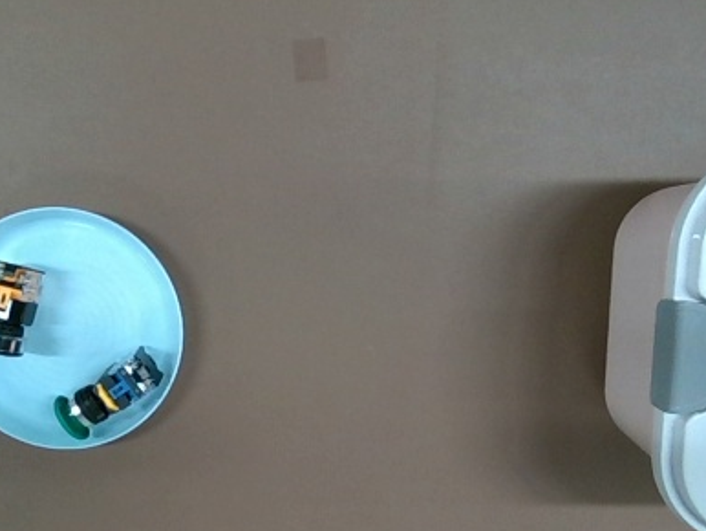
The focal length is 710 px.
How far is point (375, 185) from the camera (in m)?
0.531
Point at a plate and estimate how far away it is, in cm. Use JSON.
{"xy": [99, 266], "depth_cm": 54.1}
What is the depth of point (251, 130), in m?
0.525
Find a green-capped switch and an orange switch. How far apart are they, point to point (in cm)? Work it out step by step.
Green-capped switch: at (114, 390), depth ≈ 52.2 cm
Orange switch: at (13, 310), depth ≈ 51.2 cm
Offset in the image plane ≈ 9.2 cm
Depth offset = 52.2 - 51.2 = 1.0 cm
Distance = sqrt(offset in the image plane^2 + depth offset^2) = sqrt(9.2^2 + 1.0^2) = 9.3 cm
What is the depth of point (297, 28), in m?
0.513
